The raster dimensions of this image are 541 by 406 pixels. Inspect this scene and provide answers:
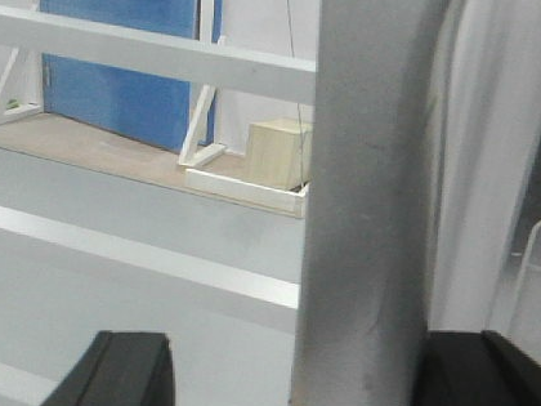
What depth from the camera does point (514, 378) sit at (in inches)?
3.74

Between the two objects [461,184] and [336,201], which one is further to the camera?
[461,184]

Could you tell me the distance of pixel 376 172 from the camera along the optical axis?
0.102m

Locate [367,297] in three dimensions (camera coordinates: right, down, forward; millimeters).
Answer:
(17, 16, 108)

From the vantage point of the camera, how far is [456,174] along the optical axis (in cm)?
25.2

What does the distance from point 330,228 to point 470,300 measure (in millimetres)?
194

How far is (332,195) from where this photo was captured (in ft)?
0.345

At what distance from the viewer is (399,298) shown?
0.351 ft

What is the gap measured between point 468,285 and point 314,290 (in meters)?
0.185

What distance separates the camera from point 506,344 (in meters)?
0.106

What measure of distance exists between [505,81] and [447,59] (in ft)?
0.491

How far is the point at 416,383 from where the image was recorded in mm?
111

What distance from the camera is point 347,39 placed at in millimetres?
99

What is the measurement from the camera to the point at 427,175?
10.4cm

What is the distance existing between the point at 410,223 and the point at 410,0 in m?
0.035

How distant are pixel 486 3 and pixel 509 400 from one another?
163 mm

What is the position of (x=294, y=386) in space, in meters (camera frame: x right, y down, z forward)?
(0.005, 0.034, 0.119)

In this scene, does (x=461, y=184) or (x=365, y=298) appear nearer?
(x=365, y=298)

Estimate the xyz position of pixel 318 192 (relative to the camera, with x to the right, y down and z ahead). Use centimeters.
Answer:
(0.8, -0.2, 10.6)

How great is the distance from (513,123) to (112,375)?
7.61 inches
